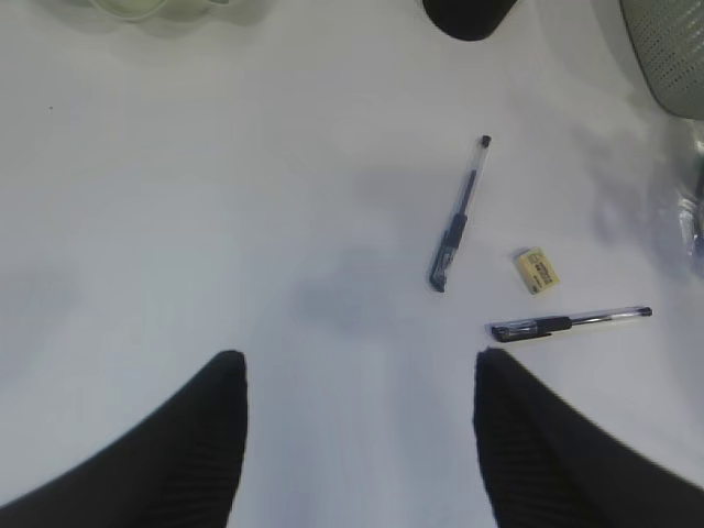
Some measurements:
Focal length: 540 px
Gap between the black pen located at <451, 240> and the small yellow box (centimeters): 4.8
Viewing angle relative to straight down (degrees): 24
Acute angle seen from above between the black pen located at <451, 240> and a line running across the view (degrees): 68
